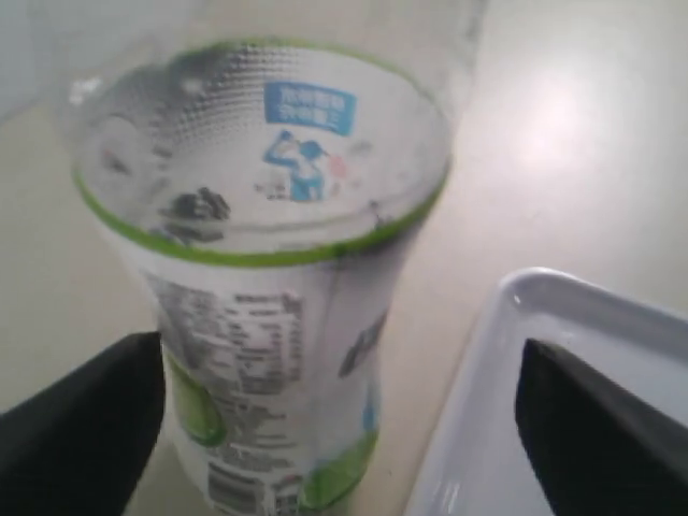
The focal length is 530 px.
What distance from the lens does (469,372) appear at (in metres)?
0.218

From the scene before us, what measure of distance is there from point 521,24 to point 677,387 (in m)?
0.374

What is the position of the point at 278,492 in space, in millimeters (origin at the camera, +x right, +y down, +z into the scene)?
(-18, 75, 155)

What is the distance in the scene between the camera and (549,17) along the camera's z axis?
508 mm

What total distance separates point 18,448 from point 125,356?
0.030 metres

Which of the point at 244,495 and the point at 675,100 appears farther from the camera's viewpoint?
the point at 675,100

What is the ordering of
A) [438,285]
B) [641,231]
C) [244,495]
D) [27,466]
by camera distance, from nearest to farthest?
1. [27,466]
2. [244,495]
3. [438,285]
4. [641,231]

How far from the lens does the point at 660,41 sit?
486 mm

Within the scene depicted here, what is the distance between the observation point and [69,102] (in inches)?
13.75

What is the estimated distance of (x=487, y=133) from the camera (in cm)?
35.7

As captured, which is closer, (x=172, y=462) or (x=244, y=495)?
(x=244, y=495)

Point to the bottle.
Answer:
(270, 215)

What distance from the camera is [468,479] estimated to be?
0.191 m

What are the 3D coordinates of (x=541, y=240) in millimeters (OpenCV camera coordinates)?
(107, 3, 286)

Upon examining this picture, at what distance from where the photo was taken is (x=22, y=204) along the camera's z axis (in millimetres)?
279

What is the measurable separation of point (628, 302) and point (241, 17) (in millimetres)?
381

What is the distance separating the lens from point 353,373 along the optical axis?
0.127 metres

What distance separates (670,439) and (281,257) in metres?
0.063
